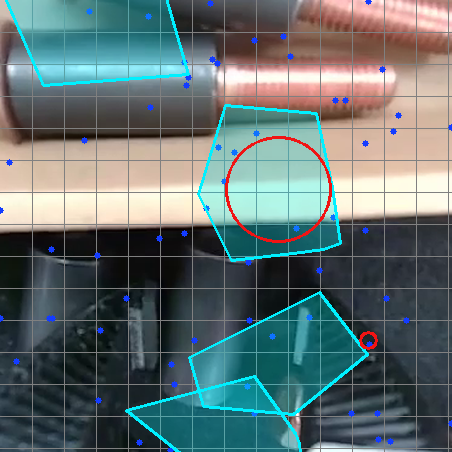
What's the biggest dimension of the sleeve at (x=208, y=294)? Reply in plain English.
I make the sleeve at (x=208, y=294) about 0.040 meters.
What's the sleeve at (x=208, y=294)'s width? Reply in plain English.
Something like 0.017 meters.
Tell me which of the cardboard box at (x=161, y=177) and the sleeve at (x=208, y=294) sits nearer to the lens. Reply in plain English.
The cardboard box is the nearer one.
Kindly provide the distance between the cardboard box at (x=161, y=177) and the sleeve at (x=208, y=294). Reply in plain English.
It comes to 0.042 meters.
